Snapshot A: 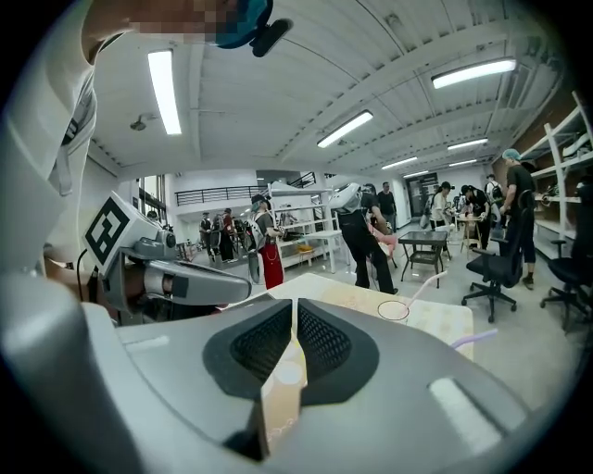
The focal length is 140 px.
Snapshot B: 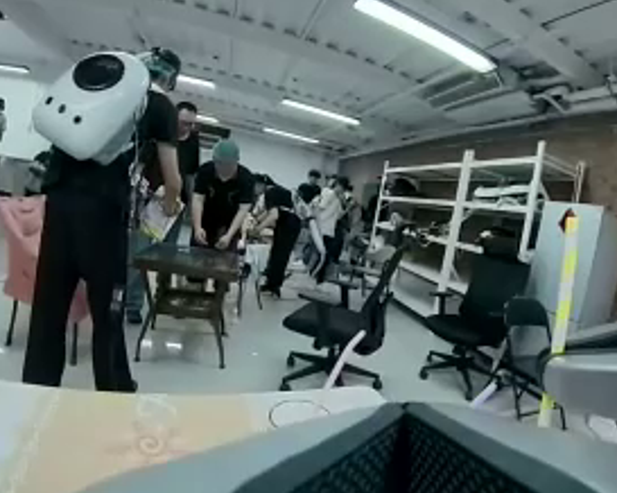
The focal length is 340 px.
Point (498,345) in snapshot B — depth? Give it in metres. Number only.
2.17
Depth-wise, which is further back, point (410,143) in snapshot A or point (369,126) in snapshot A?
point (410,143) in snapshot A
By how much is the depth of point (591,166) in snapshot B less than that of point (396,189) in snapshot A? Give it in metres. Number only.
2.32
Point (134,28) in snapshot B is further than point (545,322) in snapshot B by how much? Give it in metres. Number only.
2.00
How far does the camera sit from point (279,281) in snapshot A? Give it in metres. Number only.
1.99
